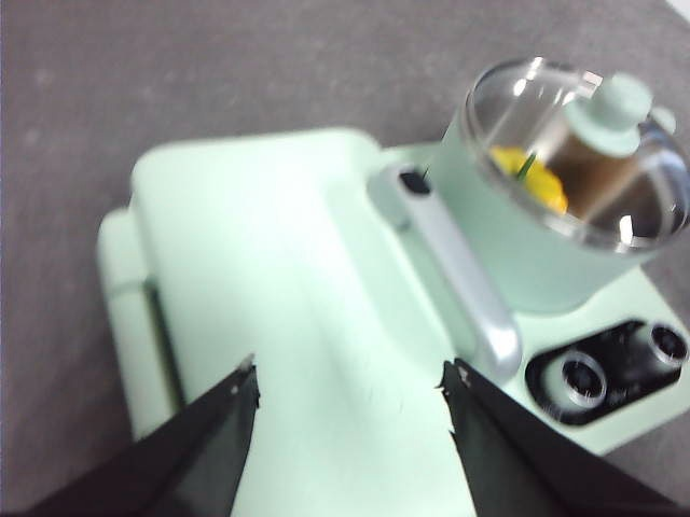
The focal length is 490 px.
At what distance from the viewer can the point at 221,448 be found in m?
0.095

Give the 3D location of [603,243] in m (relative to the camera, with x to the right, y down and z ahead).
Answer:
(0.136, -0.008, 0.268)

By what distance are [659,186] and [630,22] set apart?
57.7 cm

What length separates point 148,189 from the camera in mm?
277

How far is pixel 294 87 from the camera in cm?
48.6

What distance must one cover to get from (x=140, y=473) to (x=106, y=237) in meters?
0.221

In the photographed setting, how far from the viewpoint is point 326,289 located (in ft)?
0.883

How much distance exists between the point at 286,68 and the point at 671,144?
1.142ft

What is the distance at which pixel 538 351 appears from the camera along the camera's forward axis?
327 millimetres

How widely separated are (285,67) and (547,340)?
14.25 inches

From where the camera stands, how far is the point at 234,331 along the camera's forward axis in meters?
0.244

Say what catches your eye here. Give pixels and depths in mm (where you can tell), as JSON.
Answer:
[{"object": "pumpkin", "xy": [534, 179]}, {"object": "lid", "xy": [582, 150], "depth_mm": 300}]

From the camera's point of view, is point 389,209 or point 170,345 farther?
point 389,209

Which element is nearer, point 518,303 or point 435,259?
point 435,259

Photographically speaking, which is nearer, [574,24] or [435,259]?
[435,259]

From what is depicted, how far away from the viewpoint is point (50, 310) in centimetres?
31.4

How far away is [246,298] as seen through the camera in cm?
25.5

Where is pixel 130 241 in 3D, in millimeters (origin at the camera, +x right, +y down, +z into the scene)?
(-120, -9, 266)
